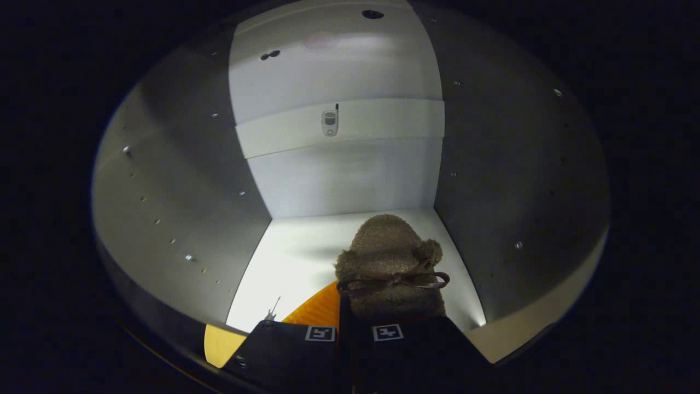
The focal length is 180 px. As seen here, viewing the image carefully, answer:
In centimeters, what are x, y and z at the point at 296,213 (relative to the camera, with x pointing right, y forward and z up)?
(-12.4, 36.2, -2.3)

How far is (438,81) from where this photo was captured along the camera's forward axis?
188 mm

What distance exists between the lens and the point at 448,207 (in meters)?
0.266

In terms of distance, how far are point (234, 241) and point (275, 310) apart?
0.141 metres

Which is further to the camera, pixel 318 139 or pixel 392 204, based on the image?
pixel 392 204

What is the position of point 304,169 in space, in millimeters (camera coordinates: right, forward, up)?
(-87, 298, 69)

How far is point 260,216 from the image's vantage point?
32.6 centimetres

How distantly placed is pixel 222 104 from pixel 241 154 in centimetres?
11.8

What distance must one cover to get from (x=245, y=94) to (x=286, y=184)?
0.685ft

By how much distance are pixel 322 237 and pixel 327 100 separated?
0.255m

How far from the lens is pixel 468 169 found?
19.2 centimetres

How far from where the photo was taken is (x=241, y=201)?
272mm

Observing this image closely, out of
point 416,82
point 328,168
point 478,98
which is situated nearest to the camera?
point 478,98

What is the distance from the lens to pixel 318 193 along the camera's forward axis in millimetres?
329

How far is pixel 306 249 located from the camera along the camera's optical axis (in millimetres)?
278

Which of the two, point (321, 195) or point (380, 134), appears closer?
point (380, 134)

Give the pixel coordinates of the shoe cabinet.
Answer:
(180, 180)

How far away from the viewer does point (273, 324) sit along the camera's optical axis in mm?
61
